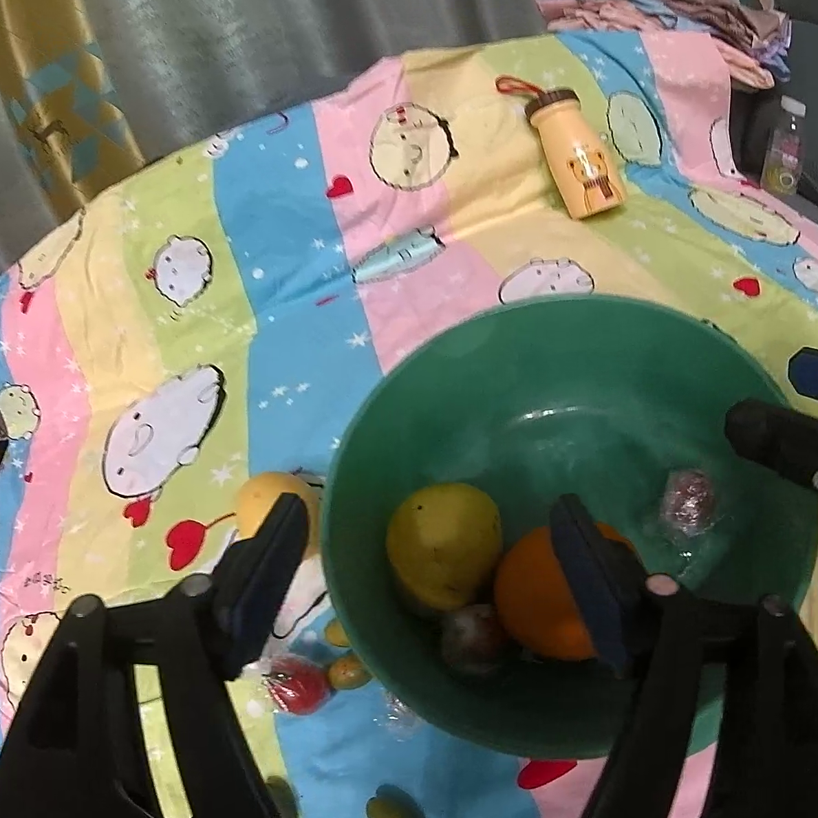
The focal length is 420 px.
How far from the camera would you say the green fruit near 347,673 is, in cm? The camera is 17.2cm from the green fruit near 347,673.
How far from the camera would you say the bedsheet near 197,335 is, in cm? The camera is 42.0cm from the bedsheet near 197,335.
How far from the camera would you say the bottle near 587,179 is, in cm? The camera is 36.3cm from the bottle near 587,179.
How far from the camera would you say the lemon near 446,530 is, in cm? The camera is 17.6cm from the lemon near 446,530.
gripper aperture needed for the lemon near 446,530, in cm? About 5.2cm across.
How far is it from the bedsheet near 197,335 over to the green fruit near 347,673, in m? approx 0.391m
